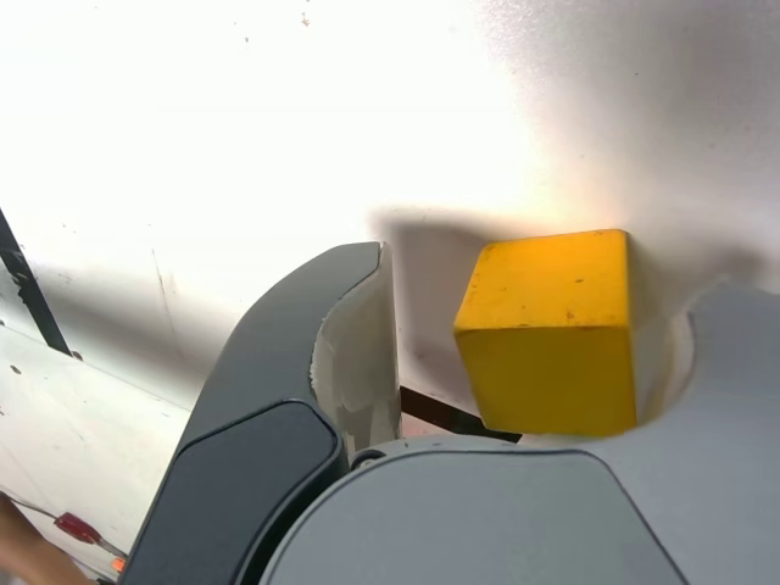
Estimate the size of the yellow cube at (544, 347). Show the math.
True size ≈ 5.3 cm
Edges: (539, 238), (549, 433)
Apparent size = √((549 − 539)² + (433 − 238)²) = 195 px
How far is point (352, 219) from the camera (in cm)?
16.0
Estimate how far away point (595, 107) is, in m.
0.113
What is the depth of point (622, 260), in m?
0.116
